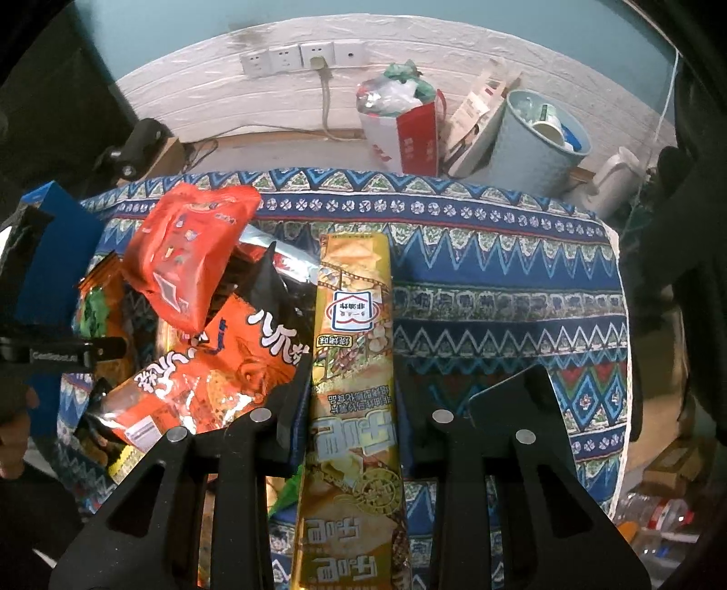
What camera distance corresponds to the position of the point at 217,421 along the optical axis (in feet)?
0.37

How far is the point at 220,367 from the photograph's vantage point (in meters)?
0.13

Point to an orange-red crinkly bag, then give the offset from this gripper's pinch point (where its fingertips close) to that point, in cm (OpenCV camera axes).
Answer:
(226,376), offset (-6.3, 0.5, -0.3)

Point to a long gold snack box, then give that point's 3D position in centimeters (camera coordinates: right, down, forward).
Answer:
(352,390), at (0.0, 3.5, 9.8)

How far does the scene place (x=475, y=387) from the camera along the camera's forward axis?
0.637 feet

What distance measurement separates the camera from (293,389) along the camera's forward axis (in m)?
0.09

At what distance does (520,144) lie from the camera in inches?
18.75

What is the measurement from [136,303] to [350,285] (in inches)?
9.54

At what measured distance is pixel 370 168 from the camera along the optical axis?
73.8 cm

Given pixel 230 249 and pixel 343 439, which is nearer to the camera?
pixel 343 439

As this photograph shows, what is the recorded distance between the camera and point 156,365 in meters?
0.12

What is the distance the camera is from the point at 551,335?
0.631 ft

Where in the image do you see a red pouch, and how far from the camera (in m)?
(186, 253), 0.150 m

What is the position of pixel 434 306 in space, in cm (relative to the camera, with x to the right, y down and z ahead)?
(6.6, 1.0, 21.7)

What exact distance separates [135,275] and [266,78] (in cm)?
72.4

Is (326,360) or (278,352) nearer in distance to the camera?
(326,360)

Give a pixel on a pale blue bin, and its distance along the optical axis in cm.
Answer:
(536, 140), 42.6 cm

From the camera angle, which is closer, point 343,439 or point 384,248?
point 343,439

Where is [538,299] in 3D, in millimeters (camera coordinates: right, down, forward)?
(162, 5, 206)

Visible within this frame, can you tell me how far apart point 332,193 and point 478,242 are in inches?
5.25

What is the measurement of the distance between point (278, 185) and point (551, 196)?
27.75 inches
